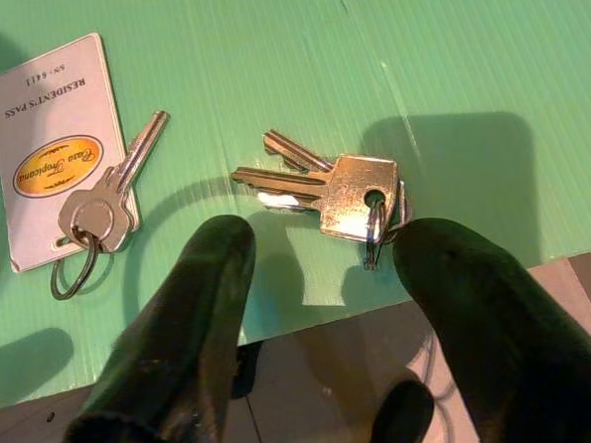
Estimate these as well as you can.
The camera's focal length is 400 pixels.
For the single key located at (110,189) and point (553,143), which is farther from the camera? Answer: Looks like the single key located at (110,189).
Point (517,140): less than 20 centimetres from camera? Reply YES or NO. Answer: YES
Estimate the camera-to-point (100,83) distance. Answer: Roughly 15.0 centimetres from the viewpoint.
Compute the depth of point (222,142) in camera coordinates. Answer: About 13.8 centimetres.
